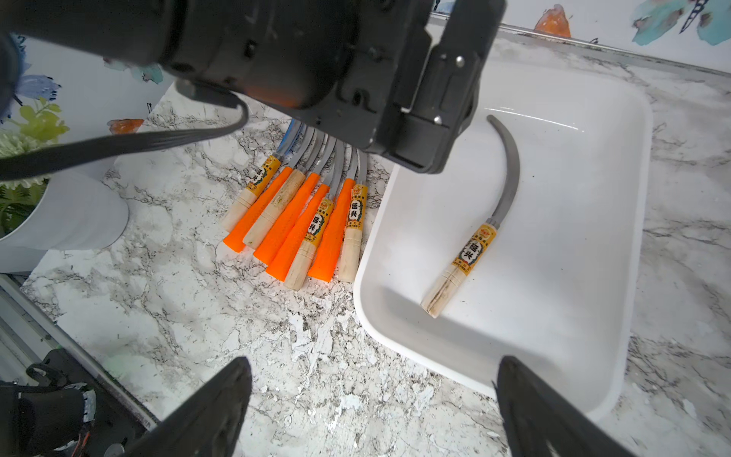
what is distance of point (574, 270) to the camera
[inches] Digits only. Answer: 12.0
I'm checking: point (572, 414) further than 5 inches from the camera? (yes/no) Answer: no
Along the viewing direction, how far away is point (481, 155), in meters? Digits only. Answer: 0.366
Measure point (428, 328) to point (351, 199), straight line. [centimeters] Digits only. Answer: 18.8
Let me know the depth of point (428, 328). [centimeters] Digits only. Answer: 31.4
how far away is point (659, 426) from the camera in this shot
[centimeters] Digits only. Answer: 25.7
